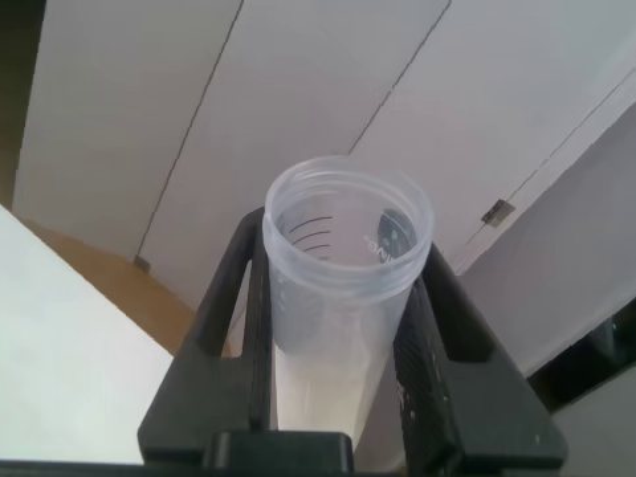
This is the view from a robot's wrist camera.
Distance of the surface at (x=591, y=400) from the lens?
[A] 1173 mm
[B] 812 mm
A
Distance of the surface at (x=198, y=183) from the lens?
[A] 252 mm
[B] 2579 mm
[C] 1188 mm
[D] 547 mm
C
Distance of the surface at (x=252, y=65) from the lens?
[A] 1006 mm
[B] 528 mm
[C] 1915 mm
A
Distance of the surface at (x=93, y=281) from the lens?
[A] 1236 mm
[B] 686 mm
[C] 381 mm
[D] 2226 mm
A
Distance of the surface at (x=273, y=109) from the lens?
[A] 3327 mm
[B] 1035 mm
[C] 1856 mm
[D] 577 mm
B
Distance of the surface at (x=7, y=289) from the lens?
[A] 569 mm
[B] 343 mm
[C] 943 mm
B
